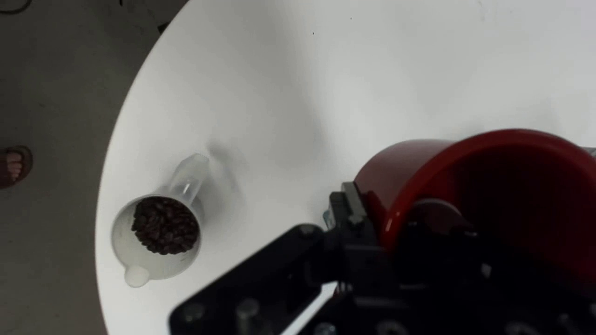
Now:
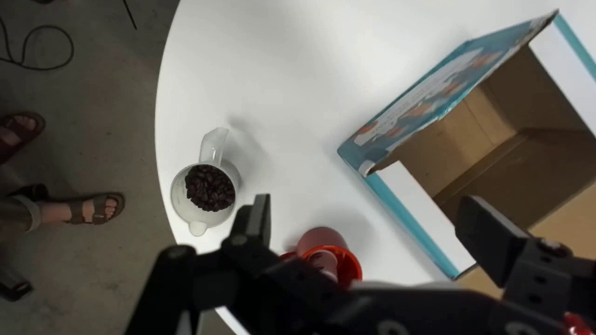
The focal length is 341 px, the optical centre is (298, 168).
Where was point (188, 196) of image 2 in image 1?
[133, 228]
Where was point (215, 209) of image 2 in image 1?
[163, 252]
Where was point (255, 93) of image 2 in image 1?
[250, 125]
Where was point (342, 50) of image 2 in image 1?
[358, 106]
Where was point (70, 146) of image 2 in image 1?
out of view
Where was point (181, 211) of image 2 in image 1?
[121, 247]
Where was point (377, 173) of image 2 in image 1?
hidden
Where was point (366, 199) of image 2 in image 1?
hidden
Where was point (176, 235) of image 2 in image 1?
[98, 268]
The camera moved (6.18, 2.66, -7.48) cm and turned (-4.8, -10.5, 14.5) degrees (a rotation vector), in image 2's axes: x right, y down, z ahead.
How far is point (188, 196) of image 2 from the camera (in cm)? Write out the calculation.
In image 1: (133, 228)
Lens distortion: small
With the camera's turn undone = (133, 228) rotated by (4.8, 10.5, -14.5) degrees = (221, 225)
Parallax in x = 221 - 188 = 33 px
Pixels from centre = 221 - 298 = -77 px
Depth = (focal length * move right - pixels from centre * move ahead) / parallax = (341 * 6.18 - (-77) * (-7.48)) / 33 = (2107.38 - 575.96) / 33 = 1531.42 / 33 = 46.4 cm
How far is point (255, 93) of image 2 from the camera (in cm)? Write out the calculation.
In image 1: (250, 125)
Lens distortion: small
With the camera's turn undone = (250, 125) rotated by (4.8, 10.5, -14.5) degrees = (299, 102)
Parallax in x = 299 - 255 = 44 px
Pixels from centre = 299 - 298 = 1 px
Depth = (focal length * move right - pixels from centre * move ahead) / parallax = (341 * 6.18 - 1 * (-7.48)) / 44 = (2107.38 - (-7.48)) / 44 = 2114.86 / 44 = 48.1 cm
